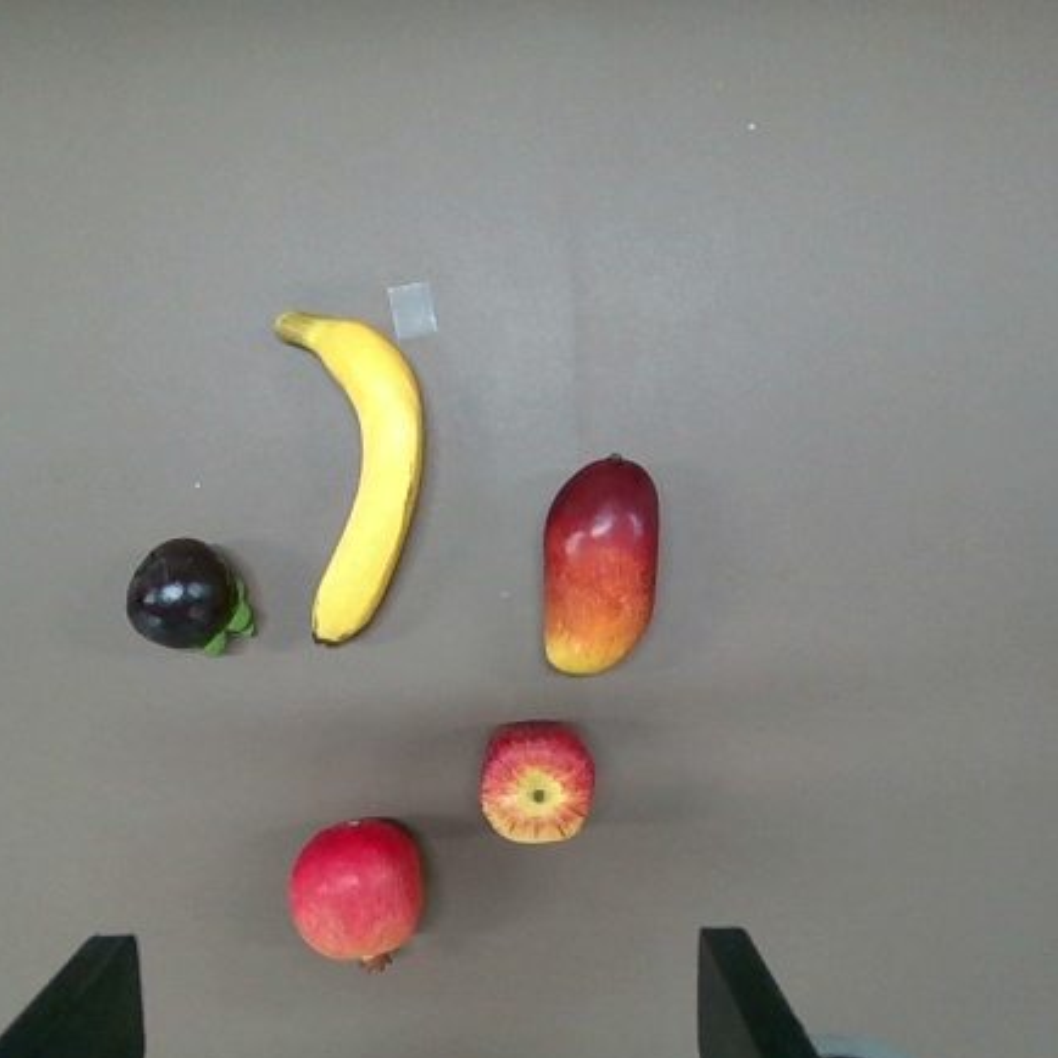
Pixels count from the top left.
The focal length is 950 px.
If a cursor that belongs on the banana near (371, 371) sat on the apple near (539, 773) instead, which way would it be off, right or left?
[A] left
[B] right

[B] right

To carry the apple near (539, 773) over to the banana near (371, 371), should the arm head toward the right side of the frame?
[A] yes
[B] no

[B] no

